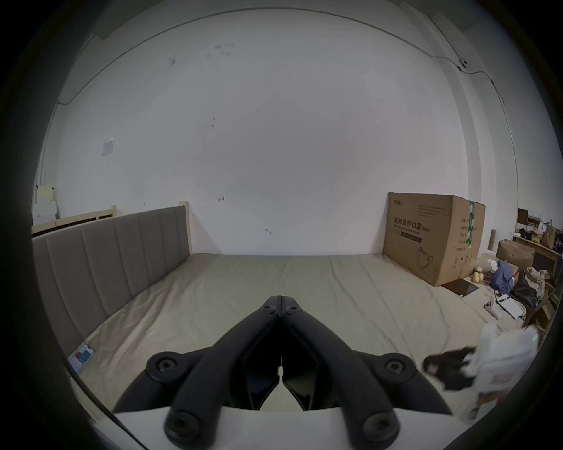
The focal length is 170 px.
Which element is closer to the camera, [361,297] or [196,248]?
[361,297]

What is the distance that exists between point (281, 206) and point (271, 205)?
2.61 inches

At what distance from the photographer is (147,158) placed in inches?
39.39

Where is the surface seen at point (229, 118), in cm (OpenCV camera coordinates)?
(-37.2, -76.4, 99.0)

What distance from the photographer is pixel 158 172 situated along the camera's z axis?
1.029 metres

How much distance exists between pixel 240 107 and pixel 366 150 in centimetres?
97.5

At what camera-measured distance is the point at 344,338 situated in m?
0.409

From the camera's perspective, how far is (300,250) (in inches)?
46.38

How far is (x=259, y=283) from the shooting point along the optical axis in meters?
0.761

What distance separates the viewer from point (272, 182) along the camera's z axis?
42.82 inches

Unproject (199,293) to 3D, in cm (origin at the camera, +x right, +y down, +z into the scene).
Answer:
(-36.0, 29.7, 62.8)

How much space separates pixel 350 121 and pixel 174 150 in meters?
1.343

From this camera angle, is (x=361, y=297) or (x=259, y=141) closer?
(x=361, y=297)

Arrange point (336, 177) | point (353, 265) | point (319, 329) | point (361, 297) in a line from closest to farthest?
point (319, 329) → point (361, 297) → point (353, 265) → point (336, 177)

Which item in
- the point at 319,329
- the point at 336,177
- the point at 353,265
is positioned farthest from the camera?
the point at 336,177

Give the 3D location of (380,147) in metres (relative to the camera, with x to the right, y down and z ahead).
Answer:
(0.760, -0.606, 1.050)

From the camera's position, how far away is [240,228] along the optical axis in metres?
1.135

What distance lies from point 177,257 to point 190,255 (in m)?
0.167

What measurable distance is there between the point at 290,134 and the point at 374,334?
118.1 cm

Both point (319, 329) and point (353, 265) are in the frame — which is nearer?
point (319, 329)

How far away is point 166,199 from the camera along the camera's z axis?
107.1 centimetres

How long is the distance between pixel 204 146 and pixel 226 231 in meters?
0.642

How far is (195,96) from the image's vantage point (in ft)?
3.063
